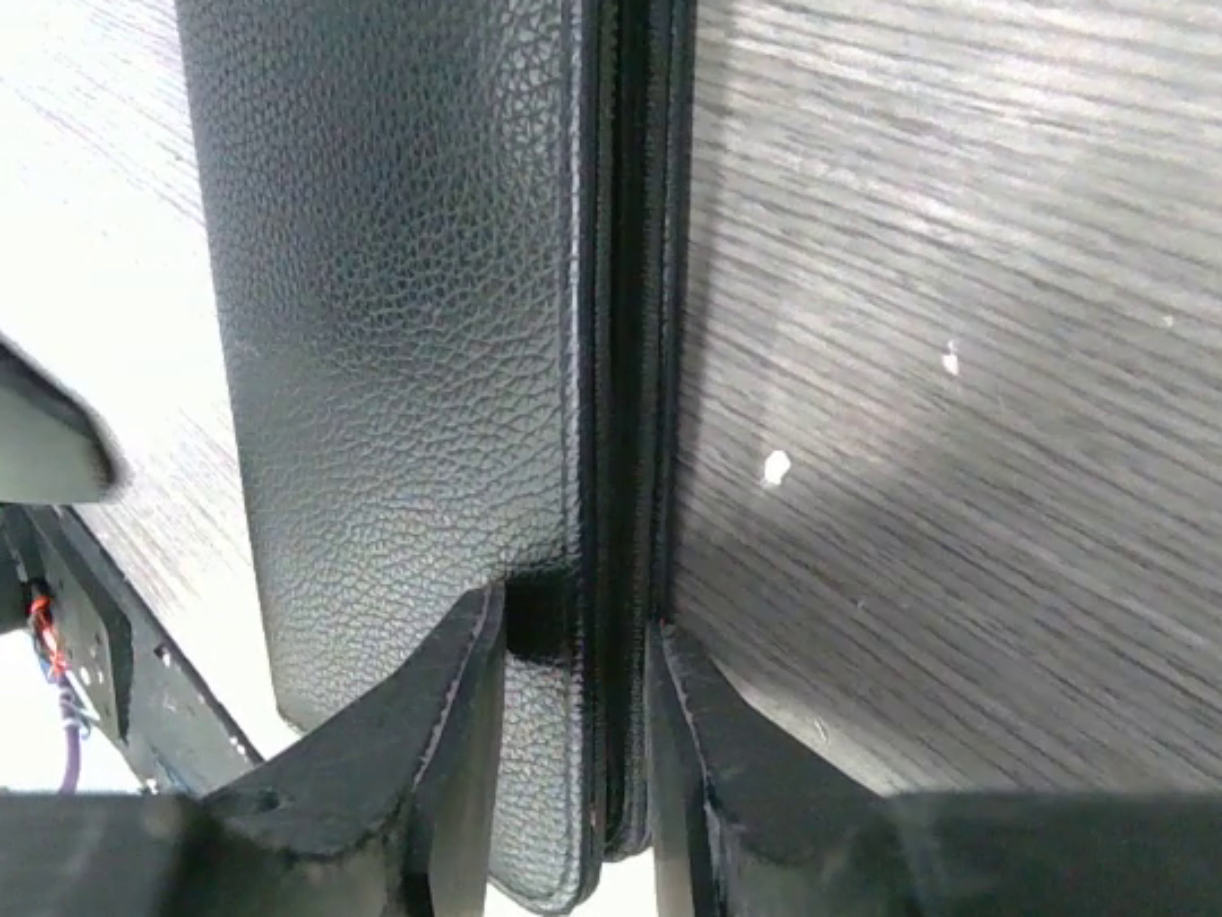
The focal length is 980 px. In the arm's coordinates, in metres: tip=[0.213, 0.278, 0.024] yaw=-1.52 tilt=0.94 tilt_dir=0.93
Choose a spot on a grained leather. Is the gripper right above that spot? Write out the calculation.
Grained leather: pixel (394, 93)
Going straight down, the gripper lands at: (583, 637)
Gap right in the image ≈ -0.030 m
Gap up in the image ≈ 0.078 m
Image right, in the arm's axes = (cos(yaw), sin(yaw)) = (cos(-1.52), sin(-1.52)) = (0.051, -0.999)
Image up, in the arm's axes = (-sin(yaw), cos(yaw)) = (0.999, 0.051)
Move = gap right * image right + gap up * image up = -0.030 * (0.051, -0.999) + 0.078 * (0.999, 0.051) = (0.076, 0.034) m
New position = tip + move = (0.213, 0.278) + (0.076, 0.034) = (0.289, 0.312) m
Length of the move = sqrt(0.076^2 + 0.034^2) = 0.083 m
Lined up (within 0.02 m)? 0.083 >= 0.02, so no
